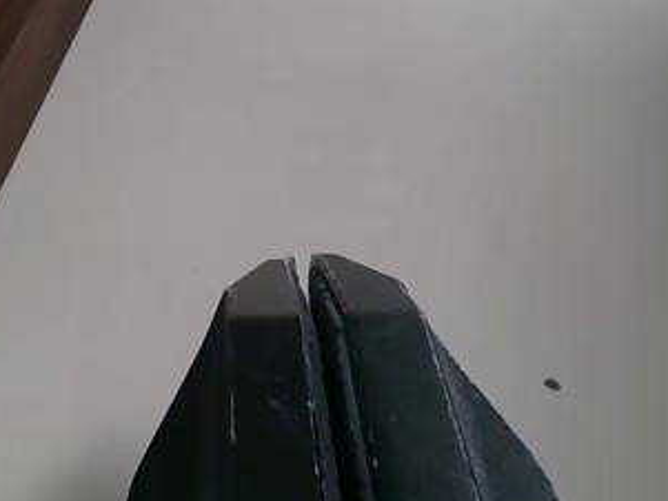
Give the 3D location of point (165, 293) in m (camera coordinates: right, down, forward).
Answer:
(-0.028, 0.007, 0.143)

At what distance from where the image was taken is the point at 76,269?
0.144 metres

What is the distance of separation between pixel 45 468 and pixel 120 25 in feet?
0.366

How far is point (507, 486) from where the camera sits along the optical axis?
66 millimetres

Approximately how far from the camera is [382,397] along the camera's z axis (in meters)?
0.070

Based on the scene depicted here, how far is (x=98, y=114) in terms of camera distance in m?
0.172

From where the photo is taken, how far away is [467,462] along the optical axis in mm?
66

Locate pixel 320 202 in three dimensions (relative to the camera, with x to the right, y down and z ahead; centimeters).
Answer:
(-0.3, -0.9, 16.1)

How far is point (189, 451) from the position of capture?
6.7 cm

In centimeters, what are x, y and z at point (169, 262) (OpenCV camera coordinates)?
(-2.8, 0.2, 14.8)

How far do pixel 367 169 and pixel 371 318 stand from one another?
93 millimetres

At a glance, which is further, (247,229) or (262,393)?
(247,229)

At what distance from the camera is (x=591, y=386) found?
14.1 centimetres

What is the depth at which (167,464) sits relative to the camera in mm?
67

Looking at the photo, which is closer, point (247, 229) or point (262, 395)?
point (262, 395)

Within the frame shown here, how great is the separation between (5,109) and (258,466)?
0.111 m

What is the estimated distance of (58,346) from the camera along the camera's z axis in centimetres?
13.3

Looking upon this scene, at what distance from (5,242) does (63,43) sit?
0.181ft

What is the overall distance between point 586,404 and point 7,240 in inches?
3.85
